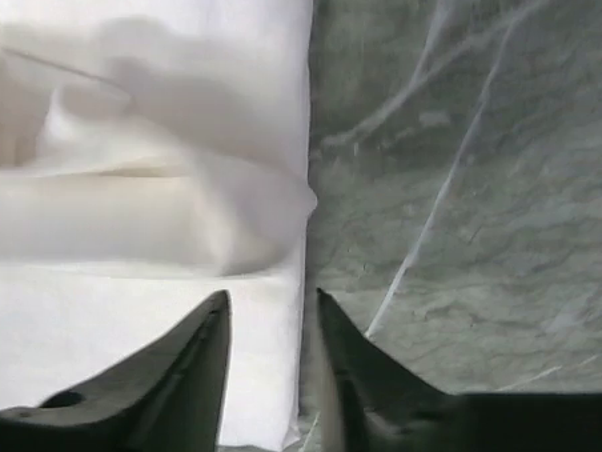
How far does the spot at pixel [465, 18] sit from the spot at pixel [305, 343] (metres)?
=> 0.144 m
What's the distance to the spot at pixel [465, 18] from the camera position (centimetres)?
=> 14.0 cm
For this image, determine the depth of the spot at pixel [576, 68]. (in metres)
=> 0.146 m
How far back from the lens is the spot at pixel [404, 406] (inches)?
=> 2.8 in
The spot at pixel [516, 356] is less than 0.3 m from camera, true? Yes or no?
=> yes
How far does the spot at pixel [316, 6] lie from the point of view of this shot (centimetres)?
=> 14.1 cm
